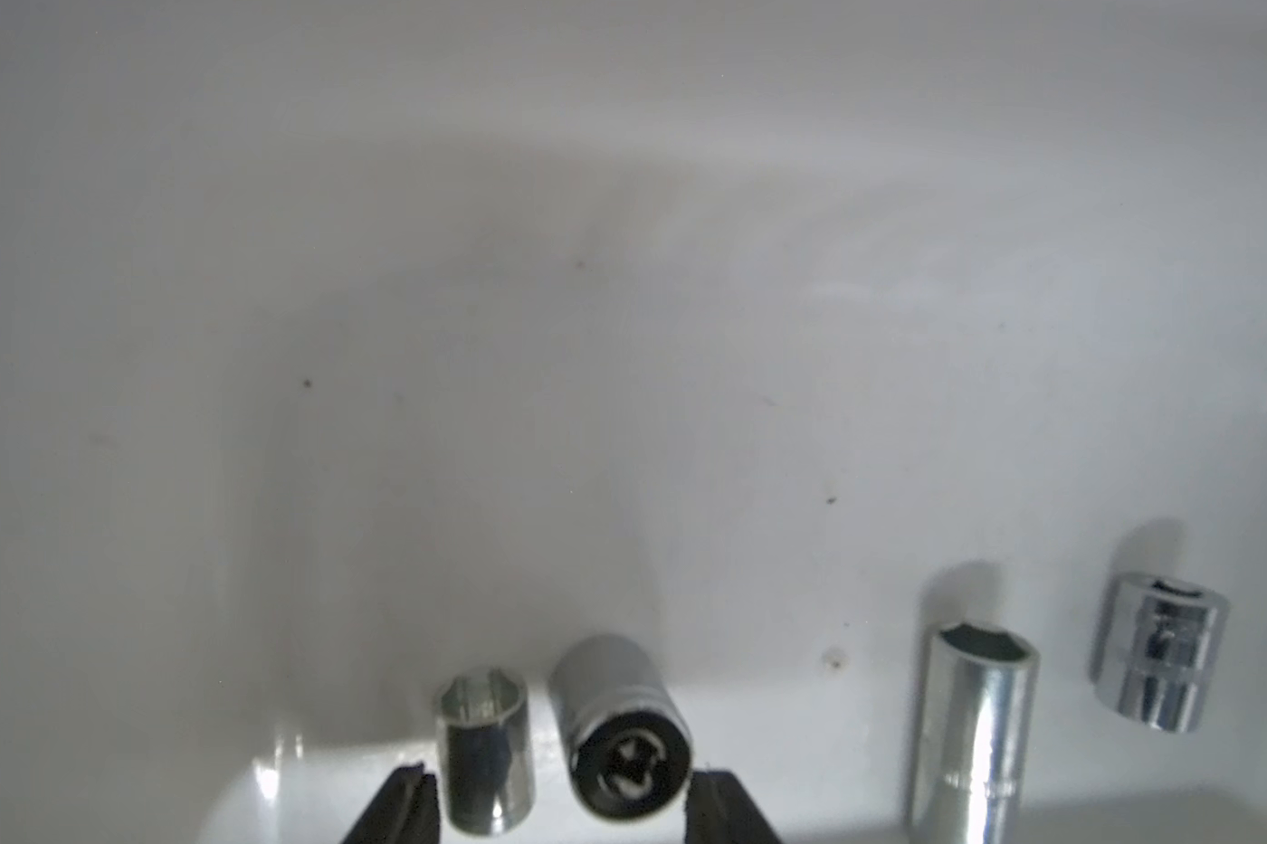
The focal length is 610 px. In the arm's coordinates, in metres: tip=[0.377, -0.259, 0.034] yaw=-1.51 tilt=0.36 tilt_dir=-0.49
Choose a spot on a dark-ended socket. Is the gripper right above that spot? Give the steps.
Dark-ended socket: at (627, 751)
Spot straight below the gripper: (552, 771)
Error right in the image ≈ 0.010 m
Error up in the image ≈ 0.008 m
Image right, in the arm's axes = (cos(yaw), sin(yaw)) = (cos(-1.51), sin(-1.51)) = (0.061, -0.998)
Image up, in the arm's axes = (-sin(yaw), cos(yaw)) = (0.998, 0.061)
Move = error right · image right + error up · image up = 0.010 · (0.061, -0.998) + 0.008 · (0.998, 0.061) = (0.009, -0.009) m
Goal = tip + move = (0.377, -0.259) + (0.009, -0.009) = (0.386, -0.268) m
Distance to move = √(0.009² + (-0.009)²) = 0.013 m
Lined up (within 0.02 m)? 0.013 < 0.02, so yes
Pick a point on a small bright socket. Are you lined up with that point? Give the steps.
Small bright socket: at (489, 751)
Spot straight below the gripper: (552, 771)
Error right in the image ≈ -0.011 m
Error up in the image ≈ 0.008 m
Image right, in the arm's axes = (cos(yaw), sin(yaw)) = (cos(-1.51), sin(-1.51)) = (0.061, -0.998)
Image up, in the arm's axes = (-sin(yaw), cos(yaw)) = (0.998, 0.061)
Move = error right · image right + error up · image up = -0.011 · (0.061, -0.998) + 0.008 · (0.998, 0.061) = (0.007, 0.011) m
Goal = tip + move = (0.377, -0.259) + (0.007, 0.011) = (0.384, -0.248) m
Distance to move = √(0.007² + 0.011²) = 0.013 m
Lined up (within 0.02 m)? 0.013 < 0.02, so yes
